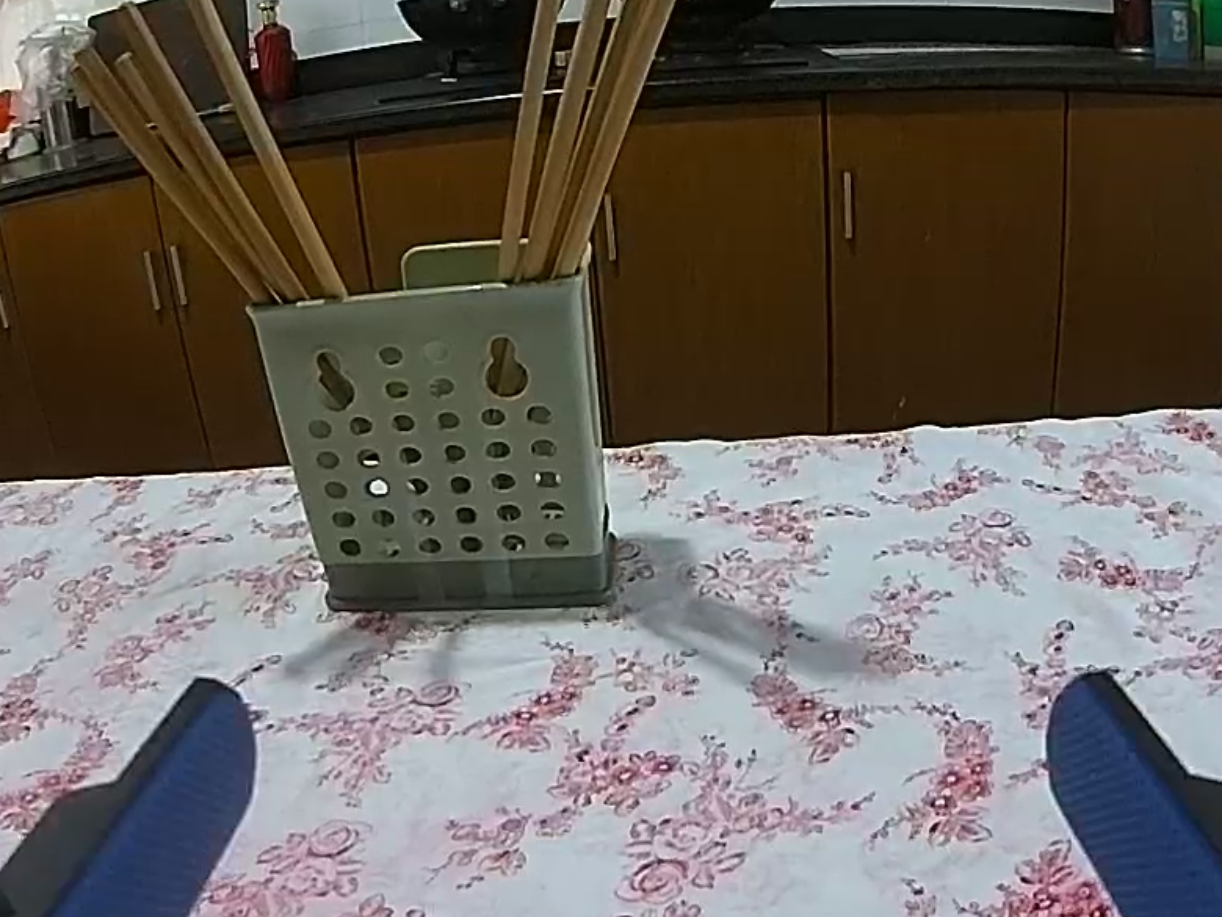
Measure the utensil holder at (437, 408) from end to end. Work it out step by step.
Physical size ≈ 15.6 cm
Endpoints: (416, 250), (445, 609)
Size in the image = √((445 − 416)² + (609 − 250)²) = 360 px
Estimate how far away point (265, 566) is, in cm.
44.6
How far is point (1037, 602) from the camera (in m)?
0.381
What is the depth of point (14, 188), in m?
1.475
